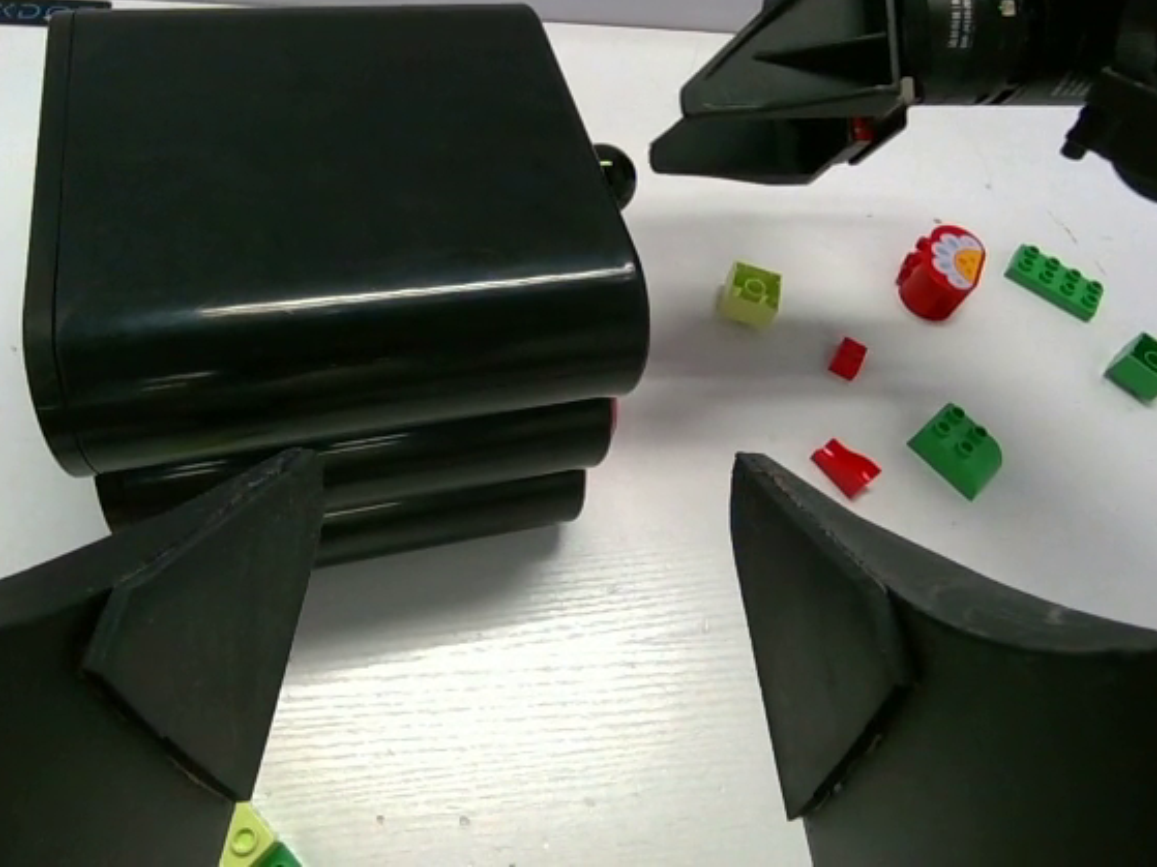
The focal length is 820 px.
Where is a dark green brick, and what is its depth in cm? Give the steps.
Position in the image: (1033, 267)
Opposite edges: (1012, 258), (1099, 306)
Apparent size = √((1099 − 1012)² + (306 − 258)²) = 99 px
Physical size ≈ 6.7 cm
Depth = focal length × physical size / apparent size = 820 × 6.7 / 99 = 55.5 cm
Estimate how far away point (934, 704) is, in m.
0.069
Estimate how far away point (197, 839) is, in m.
0.100
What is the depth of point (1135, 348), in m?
0.533
